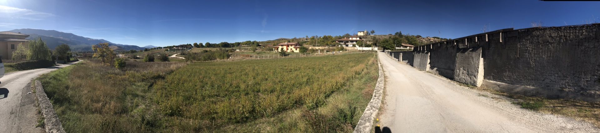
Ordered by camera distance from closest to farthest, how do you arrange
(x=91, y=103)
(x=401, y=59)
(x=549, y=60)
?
1. (x=549, y=60)
2. (x=91, y=103)
3. (x=401, y=59)

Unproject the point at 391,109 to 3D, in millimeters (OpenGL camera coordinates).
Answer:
(2797, -1296, -5906)

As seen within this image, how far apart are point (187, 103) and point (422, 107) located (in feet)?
30.5

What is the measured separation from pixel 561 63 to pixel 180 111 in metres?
13.6

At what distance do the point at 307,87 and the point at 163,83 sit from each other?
11047 millimetres

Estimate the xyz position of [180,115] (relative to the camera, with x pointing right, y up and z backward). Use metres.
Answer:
(-4.51, -1.85, -7.30)

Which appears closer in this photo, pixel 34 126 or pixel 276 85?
pixel 34 126

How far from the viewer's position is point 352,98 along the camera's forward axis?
765 cm

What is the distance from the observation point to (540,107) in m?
5.41

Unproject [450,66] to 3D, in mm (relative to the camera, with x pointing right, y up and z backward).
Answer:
(9512, 0, -12219)

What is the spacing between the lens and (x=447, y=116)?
5.16 m

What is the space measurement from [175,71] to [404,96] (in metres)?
23.2

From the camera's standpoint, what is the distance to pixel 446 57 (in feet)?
43.1

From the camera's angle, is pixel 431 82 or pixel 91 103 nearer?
pixel 91 103

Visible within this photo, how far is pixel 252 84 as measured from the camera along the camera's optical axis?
43.4 ft

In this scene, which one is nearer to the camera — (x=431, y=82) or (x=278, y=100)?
(x=278, y=100)

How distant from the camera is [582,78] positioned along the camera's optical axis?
604 cm

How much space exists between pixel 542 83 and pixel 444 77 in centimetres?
595

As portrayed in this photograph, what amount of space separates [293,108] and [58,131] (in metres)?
6.35

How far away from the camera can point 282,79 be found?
14.6 meters

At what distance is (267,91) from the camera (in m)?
10.9

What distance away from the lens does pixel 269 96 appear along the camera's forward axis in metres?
9.22

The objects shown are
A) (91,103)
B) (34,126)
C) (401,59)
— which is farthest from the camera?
(401,59)
